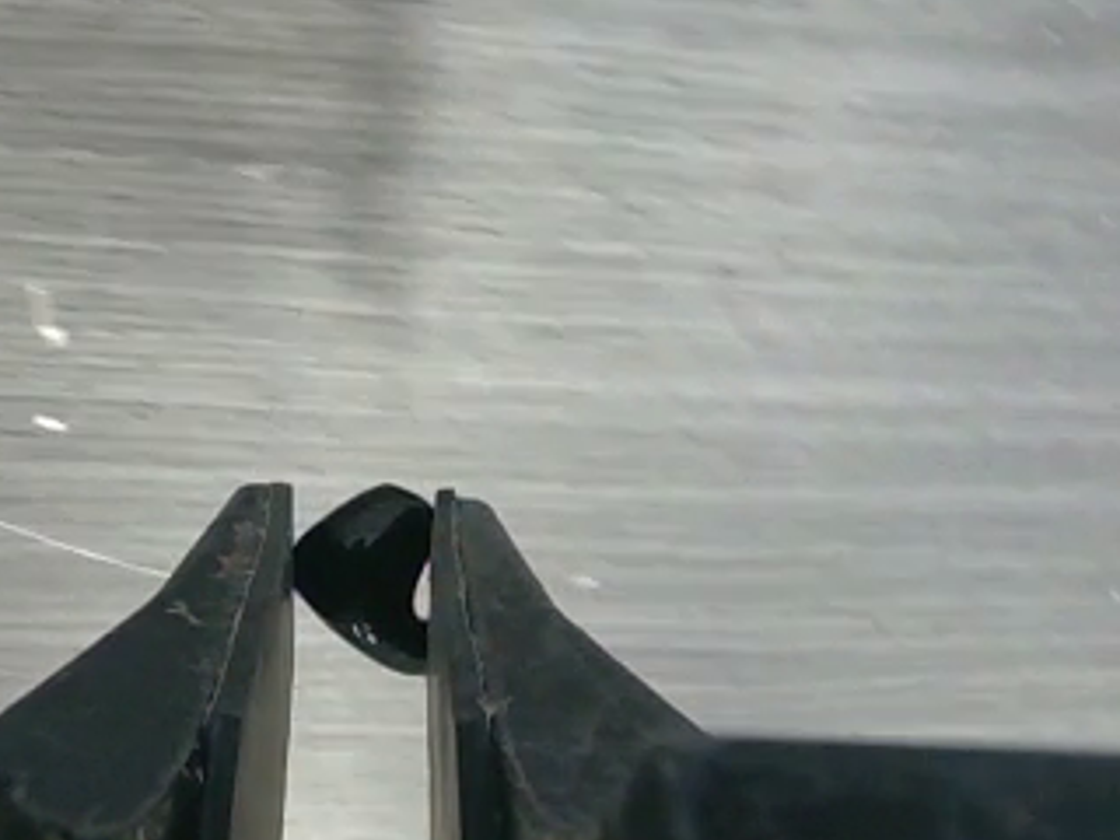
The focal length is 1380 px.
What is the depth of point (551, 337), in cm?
19.6
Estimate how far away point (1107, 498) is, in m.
0.219
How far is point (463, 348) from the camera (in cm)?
19.6
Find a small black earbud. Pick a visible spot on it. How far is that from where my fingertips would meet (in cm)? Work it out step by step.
Where the fingertips would meet: pixel (347, 514), depth ≈ 14.9 cm
Small black earbud: pixel (369, 579), depth ≈ 14.4 cm
Ahead = object depth − fingertip depth = 14.4 − 14.9 = -0.5 cm
Right of the fingertips ≈ 0.2 cm
Down from the fingertips ≈ 0.6 cm
Straight-line distance = √(ahead² + right² + down²) = √((-0.5)² + 0.2² + 0.6²) = 0.8 cm
